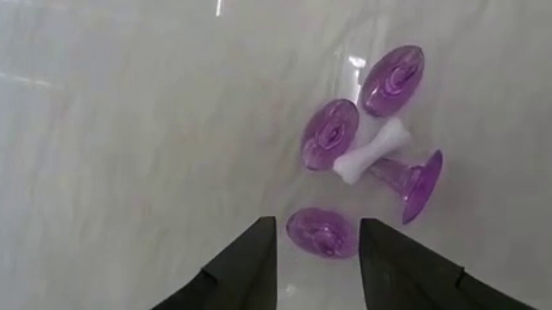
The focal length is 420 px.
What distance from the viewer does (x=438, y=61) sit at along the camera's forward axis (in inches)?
5.14

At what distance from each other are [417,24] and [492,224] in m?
0.07

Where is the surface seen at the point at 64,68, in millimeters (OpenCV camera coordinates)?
(-67, -28, 135)

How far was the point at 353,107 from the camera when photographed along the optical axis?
0.13 metres

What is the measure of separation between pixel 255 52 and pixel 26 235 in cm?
9.6

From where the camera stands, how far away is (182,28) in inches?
5.23

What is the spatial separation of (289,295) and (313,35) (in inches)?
3.26

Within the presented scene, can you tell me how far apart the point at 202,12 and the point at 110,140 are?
0.05m

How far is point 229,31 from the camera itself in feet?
0.43

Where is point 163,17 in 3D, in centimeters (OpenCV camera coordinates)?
(-3.5, -4.3, 13.3)

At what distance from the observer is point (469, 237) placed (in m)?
0.13

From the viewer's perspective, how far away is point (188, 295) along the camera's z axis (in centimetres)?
6.6

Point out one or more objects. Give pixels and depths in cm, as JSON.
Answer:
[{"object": "white bone", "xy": [374, 153], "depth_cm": 12.9}]

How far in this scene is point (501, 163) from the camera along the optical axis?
131 millimetres

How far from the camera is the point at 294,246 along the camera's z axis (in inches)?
5.31
